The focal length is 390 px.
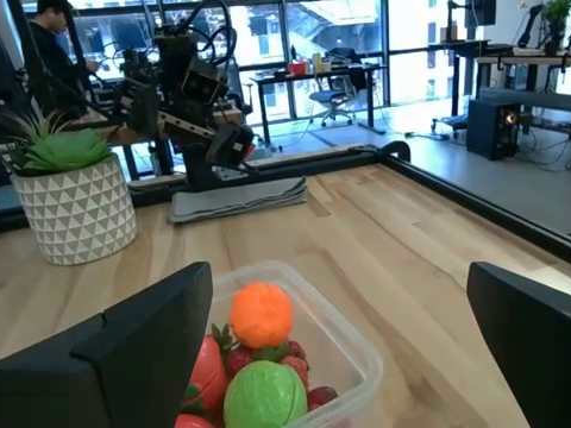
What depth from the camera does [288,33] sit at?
14.130ft

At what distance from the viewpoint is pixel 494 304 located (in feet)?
0.302

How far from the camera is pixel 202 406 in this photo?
0.262 metres

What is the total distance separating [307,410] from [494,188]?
3.074 m

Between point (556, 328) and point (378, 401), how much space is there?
0.238 m

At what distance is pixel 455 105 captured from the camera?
436.3 centimetres

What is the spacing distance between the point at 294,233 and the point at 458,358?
0.293 m

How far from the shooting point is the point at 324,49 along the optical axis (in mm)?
4442

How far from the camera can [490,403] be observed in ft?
0.865

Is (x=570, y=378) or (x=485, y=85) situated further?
(x=485, y=85)

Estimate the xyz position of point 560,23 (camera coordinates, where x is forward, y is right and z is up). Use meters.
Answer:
(2.799, 2.121, 1.473)

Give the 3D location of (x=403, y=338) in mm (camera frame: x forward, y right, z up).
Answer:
(335, 105, -110)

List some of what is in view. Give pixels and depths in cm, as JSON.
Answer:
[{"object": "flat grey slab", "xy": [246, 199], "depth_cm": 67.1}]

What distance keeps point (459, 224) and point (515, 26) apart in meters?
3.914

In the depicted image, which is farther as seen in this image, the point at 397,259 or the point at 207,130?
the point at 207,130

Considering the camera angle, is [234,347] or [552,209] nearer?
[234,347]

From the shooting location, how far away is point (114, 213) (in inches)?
22.17

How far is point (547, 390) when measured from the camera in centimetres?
7.5
